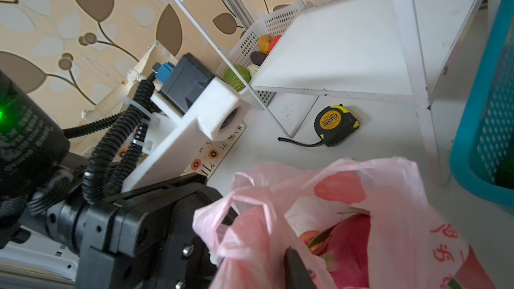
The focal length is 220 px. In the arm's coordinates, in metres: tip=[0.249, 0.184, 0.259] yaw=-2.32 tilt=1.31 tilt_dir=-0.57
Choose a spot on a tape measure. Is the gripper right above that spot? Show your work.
Tape measure: at (337, 123)
Spot straight below the gripper: (259, 263)
Gap right in the picture ≈ 0.032 m
Gap up in the picture ≈ 0.271 m
Picture right, in the arm's axes = (cos(yaw), sin(yaw)) = (cos(-2.32), sin(-2.32)) = (-0.681, -0.732)
Picture up, in the arm's axes = (-sin(yaw), cos(yaw)) = (0.732, -0.681)
Move = gap right * picture right + gap up * picture up = 0.032 * (-0.681, -0.732) + 0.271 * (0.732, -0.681) = (0.177, -0.208) m
Target = tip + move = (0.249, 0.184) + (0.177, -0.208) = (0.426, -0.024) m
Distance to move = sqrt(0.177^2 + (-0.208)^2) = 0.273 m
Lined up (within 0.02 m)? 0.273 >= 0.02, so no
